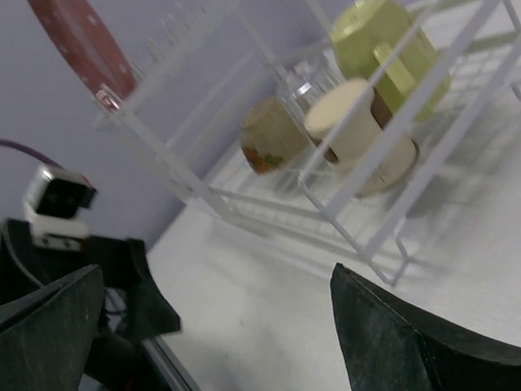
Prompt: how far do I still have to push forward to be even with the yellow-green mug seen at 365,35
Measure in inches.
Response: The yellow-green mug seen at 365,35 is 11.1 inches ahead.

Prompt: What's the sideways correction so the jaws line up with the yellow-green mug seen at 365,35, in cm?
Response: Looks like 12.5 centimeters to the right.

